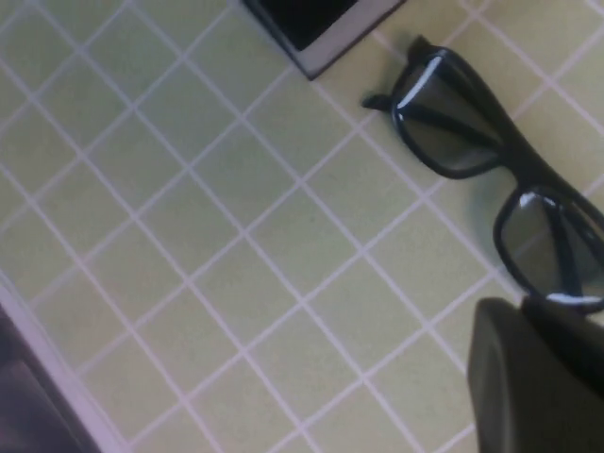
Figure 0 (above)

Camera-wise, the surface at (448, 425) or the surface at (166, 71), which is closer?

I'd say the surface at (448, 425).

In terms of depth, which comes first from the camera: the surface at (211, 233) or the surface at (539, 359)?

The closer one is the surface at (539, 359).

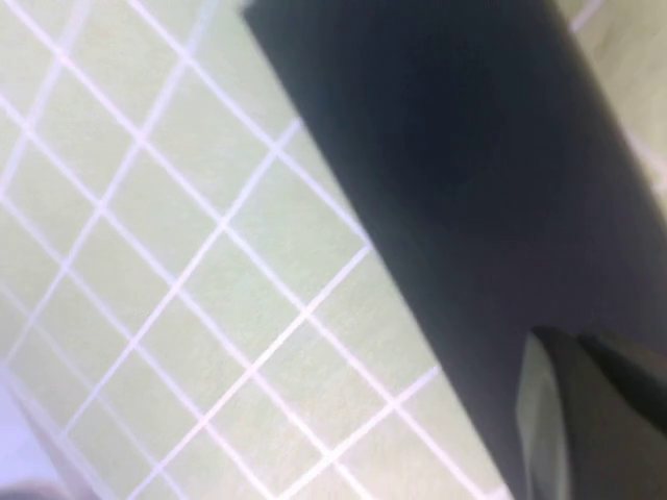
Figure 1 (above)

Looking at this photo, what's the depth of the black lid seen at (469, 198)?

Roughly 20.1 centimetres from the viewpoint.

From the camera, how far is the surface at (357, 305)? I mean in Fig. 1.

That's 23.1 centimetres.

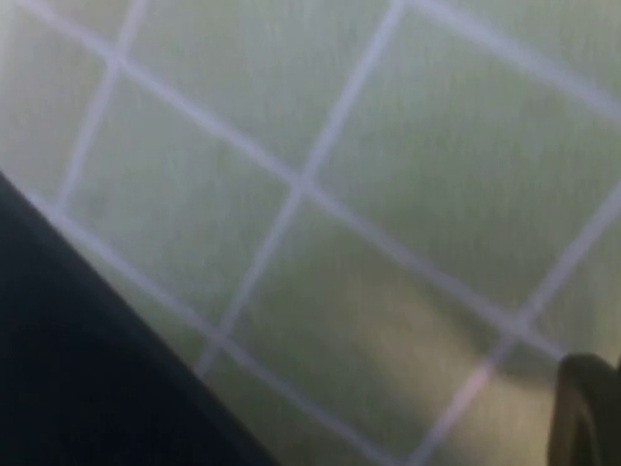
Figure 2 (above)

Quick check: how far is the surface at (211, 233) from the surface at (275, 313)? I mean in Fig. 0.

Around 5.8 centimetres.

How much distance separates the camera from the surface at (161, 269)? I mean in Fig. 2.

That's 17.0 centimetres.

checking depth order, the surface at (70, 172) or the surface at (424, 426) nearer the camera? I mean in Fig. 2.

The surface at (424, 426) is closer.

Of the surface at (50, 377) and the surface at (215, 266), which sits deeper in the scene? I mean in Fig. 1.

The surface at (50, 377) is further.

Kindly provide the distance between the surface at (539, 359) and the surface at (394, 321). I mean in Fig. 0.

Straight line: 21.3 centimetres.

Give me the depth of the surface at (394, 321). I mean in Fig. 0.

Approximately 29.8 centimetres.

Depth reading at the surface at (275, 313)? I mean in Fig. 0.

Looks like 30.9 centimetres.

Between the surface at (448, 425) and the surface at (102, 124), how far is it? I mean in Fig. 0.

Estimated: 25.4 centimetres.

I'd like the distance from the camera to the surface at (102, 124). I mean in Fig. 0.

I'd estimate 33.8 centimetres.

